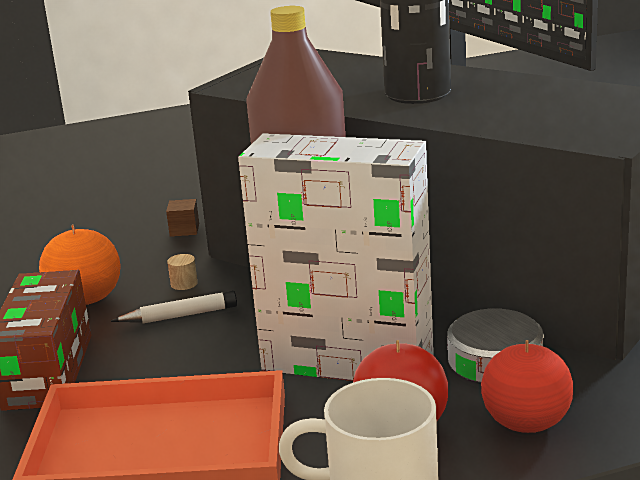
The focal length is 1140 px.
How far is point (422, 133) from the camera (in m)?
1.051
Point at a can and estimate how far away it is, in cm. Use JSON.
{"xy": [487, 339], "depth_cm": 100.6}
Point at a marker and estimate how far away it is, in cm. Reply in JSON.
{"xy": [180, 308], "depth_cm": 115.1}
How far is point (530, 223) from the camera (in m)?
1.021
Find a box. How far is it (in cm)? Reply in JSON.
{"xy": [336, 249], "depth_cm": 97.1}
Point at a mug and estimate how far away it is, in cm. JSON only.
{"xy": [372, 418], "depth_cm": 89.4}
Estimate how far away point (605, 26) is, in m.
2.375
